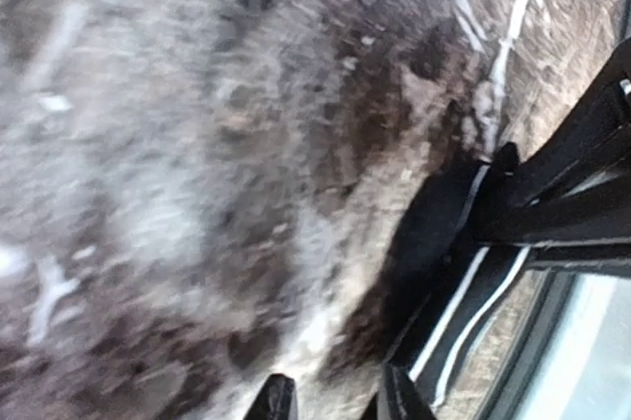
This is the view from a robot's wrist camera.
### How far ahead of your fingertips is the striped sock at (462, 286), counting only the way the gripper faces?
~3.3 cm

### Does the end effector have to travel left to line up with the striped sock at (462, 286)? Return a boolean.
false

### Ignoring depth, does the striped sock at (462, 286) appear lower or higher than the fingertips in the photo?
higher

